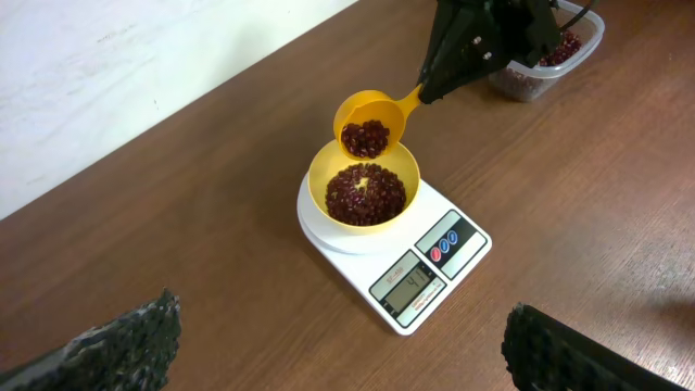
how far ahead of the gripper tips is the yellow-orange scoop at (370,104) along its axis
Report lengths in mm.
Still 230 mm.
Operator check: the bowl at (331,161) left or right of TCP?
I'm going with left.
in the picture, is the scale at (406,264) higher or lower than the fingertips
The scale at (406,264) is higher in the picture.
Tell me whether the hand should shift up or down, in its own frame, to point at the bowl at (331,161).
In the end effector's frame, the vertical direction toward the bowl at (331,161) is down.
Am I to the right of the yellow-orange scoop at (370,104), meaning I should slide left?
no
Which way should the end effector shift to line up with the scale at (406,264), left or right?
Looks like right.
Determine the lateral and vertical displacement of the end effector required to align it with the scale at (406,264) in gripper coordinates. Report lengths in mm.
It's 64 mm to the right and 167 mm down.
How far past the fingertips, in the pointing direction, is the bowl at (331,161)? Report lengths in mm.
319 mm along the approach axis.
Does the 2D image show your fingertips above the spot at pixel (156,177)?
No.
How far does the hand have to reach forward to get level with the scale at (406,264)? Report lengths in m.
Something like 0.247 m.
